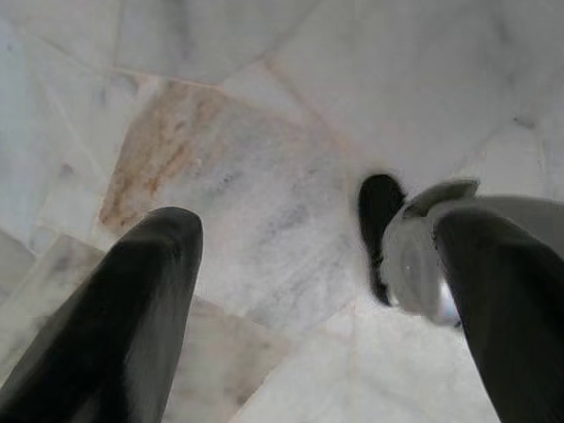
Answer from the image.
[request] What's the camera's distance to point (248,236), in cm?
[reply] ~64.9 centimetres.
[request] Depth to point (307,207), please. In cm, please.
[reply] ~63.1 centimetres.
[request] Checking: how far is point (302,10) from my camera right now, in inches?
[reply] ~23.2 inches.
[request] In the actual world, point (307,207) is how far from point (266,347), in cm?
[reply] ~23.4 centimetres.
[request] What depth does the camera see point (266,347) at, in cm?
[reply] ~66.9 centimetres.
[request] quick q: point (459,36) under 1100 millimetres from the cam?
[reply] Yep.
